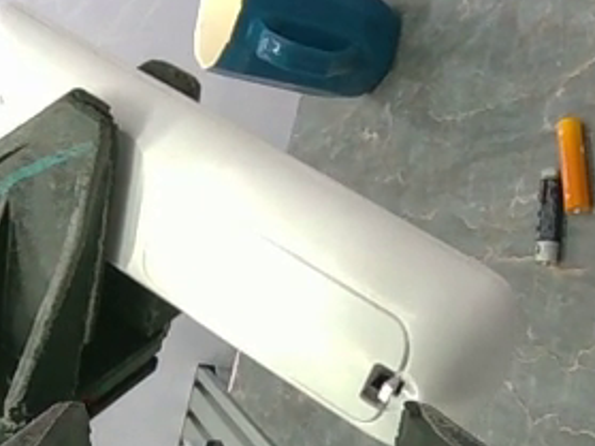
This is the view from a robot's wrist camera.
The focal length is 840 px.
depth from camera for the surface at (248, 208)
I need it in meters. Round it.

0.17 meters.

depth from camera for the surface at (50, 423)
I need it in meters. Round it.

0.13 meters.

depth from camera for the surface at (9, 263)
I need it in meters. Round it.

0.19 meters.

